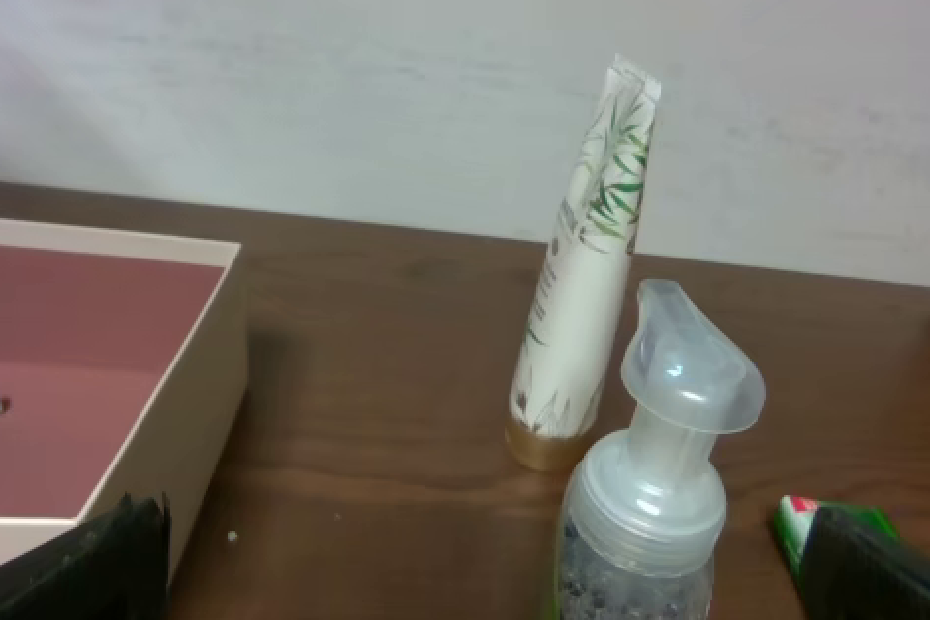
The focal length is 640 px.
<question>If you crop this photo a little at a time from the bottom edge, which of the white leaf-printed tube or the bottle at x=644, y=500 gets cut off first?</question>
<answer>the bottle</answer>
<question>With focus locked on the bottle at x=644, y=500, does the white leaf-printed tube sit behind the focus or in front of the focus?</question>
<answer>behind the focus</answer>
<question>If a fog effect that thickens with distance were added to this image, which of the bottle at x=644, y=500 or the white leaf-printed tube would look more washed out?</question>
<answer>the white leaf-printed tube</answer>
